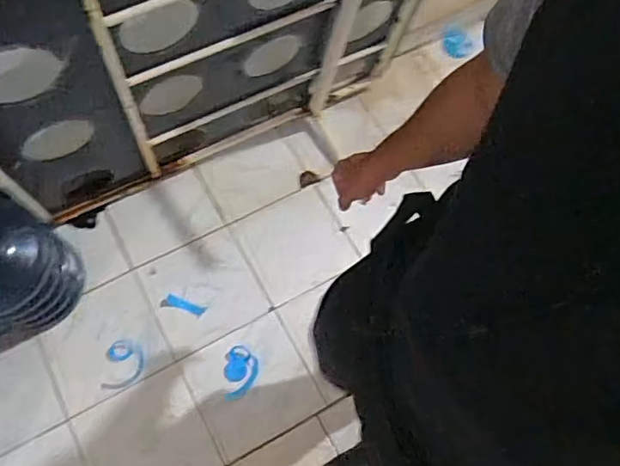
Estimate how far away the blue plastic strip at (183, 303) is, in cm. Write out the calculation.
Opposite edges: (163, 299), (206, 310)
Physical size ≈ 12.3 cm
Size in the image = √((206 − 163)² + (310 − 299)²) = 44 px
Focal length ≈ 550 px
Distance = focal length × physical size ÷ size in the image = 550 × 12.3 ÷ 44 = 153.8 cm
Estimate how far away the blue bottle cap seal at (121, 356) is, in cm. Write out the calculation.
Opposite edges: (123, 339), (123, 388)
Physical size ≈ 13.0 cm
Size in the image = 388 − 339 = 49 px
Distance = focal length × physical size ÷ size in the image = 550 × 13.0 ÷ 49 = 145.9 cm
